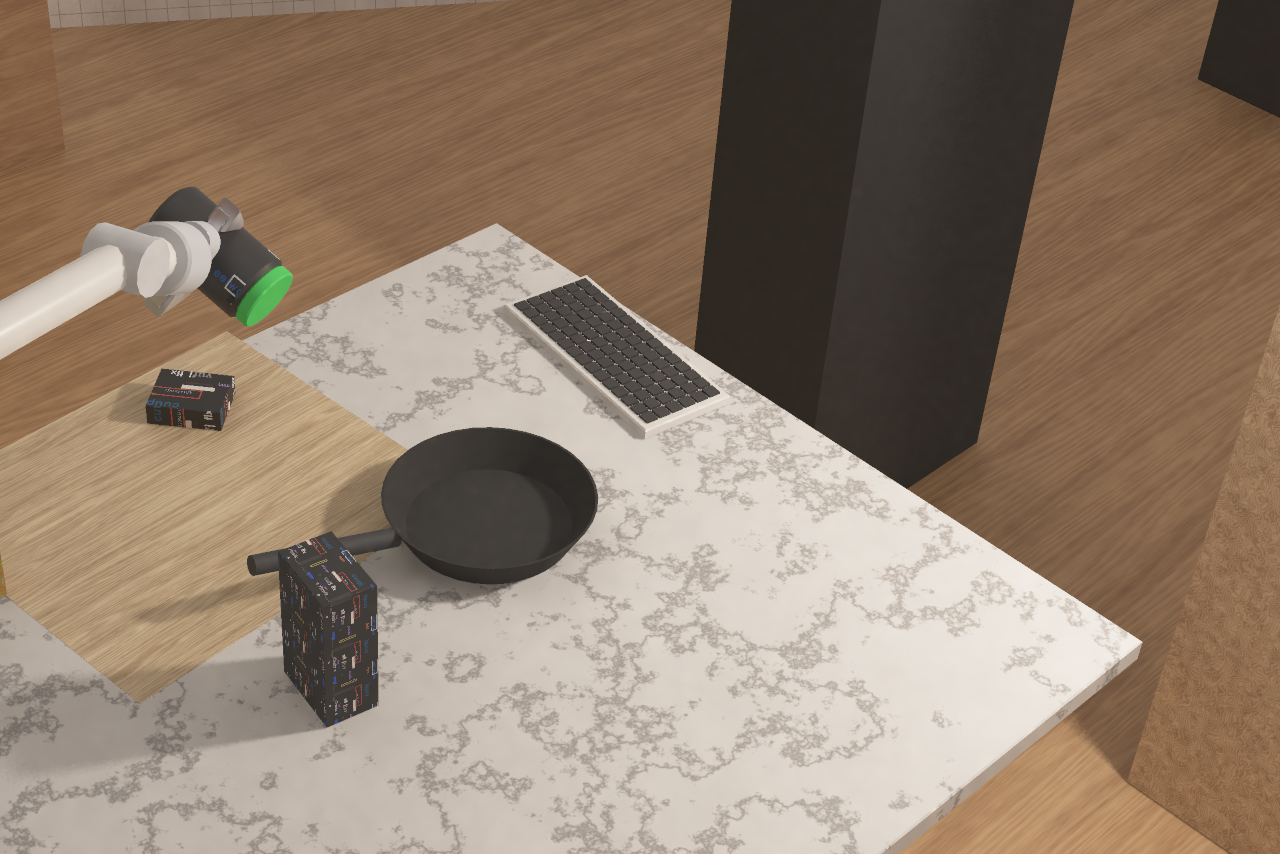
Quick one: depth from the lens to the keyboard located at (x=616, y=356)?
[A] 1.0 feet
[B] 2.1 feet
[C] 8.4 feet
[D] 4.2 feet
[C] 8.4 feet
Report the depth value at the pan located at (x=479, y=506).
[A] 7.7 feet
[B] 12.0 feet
[A] 7.7 feet
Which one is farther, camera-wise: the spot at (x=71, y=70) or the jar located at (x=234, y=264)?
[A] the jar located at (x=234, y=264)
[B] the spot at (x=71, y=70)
[B] the spot at (x=71, y=70)
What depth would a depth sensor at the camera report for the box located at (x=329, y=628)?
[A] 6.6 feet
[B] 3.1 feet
[A] 6.6 feet
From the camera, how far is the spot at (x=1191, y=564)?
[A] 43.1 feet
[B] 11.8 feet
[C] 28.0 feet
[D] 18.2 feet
[B] 11.8 feet
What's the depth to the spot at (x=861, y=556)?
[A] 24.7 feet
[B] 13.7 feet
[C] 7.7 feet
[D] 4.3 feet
[C] 7.7 feet
